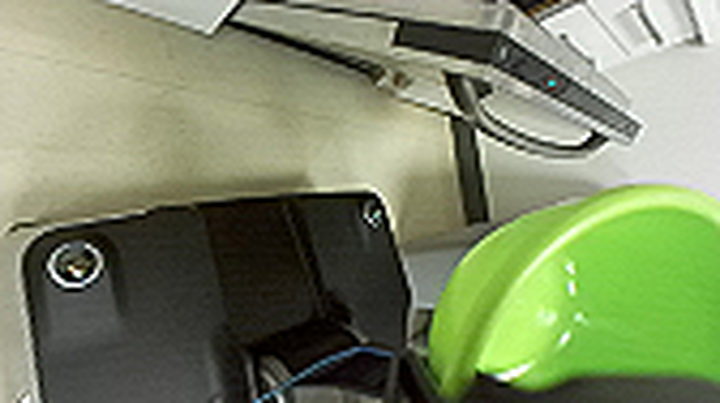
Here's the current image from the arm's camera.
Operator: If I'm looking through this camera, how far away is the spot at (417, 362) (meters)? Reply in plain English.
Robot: In this image, the depth of the spot at (417, 362) is roughly 0.181 m.
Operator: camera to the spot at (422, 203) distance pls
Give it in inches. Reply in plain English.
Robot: In camera coordinates, the spot at (422, 203) has a depth of 57.1 in.
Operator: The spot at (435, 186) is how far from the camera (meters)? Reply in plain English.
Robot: The range from the camera to the spot at (435, 186) is 1.523 m.
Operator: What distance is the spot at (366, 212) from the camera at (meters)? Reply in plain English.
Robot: The estimated depth of the spot at (366, 212) from the camera is 0.832 m.
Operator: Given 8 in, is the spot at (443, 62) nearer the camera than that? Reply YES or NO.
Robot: NO
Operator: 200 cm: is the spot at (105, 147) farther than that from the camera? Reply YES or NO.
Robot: NO
